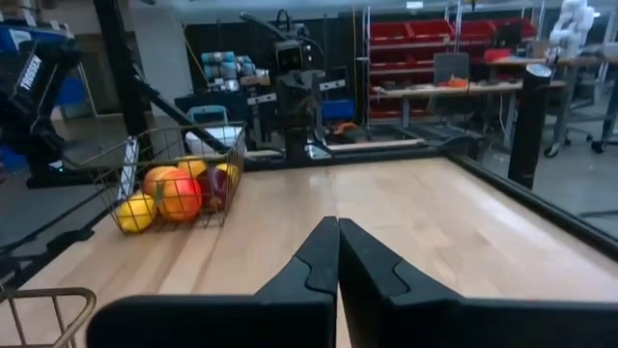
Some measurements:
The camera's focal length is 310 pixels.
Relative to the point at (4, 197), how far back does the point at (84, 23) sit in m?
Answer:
1.04 m
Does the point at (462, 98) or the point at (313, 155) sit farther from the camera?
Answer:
the point at (462, 98)
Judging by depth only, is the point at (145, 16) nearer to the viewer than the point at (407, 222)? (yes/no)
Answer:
no
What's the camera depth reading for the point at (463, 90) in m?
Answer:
3.19 m
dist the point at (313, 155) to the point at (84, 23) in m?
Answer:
4.54 m
